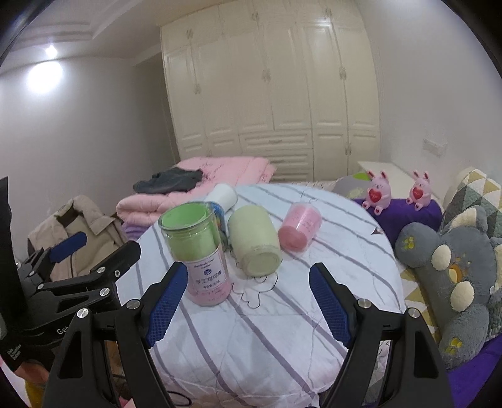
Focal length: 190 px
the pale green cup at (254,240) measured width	7.2 centimetres
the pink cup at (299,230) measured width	5.9 centimetres
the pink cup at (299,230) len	8.9 centimetres
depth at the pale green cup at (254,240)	26.7 centimetres
